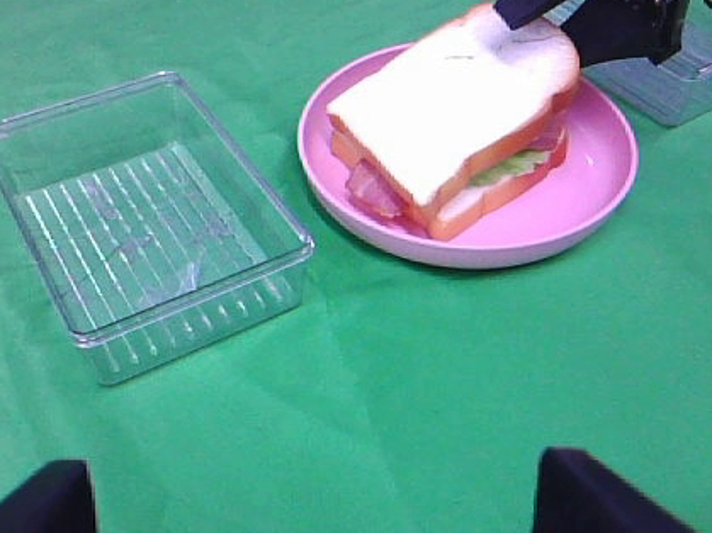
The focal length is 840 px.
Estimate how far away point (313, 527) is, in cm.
38.7
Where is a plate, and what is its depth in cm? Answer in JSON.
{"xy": [582, 192], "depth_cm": 52.8}
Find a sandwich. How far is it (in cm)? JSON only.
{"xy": [454, 126], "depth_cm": 49.2}
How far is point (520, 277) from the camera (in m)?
0.490
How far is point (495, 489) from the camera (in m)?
0.399
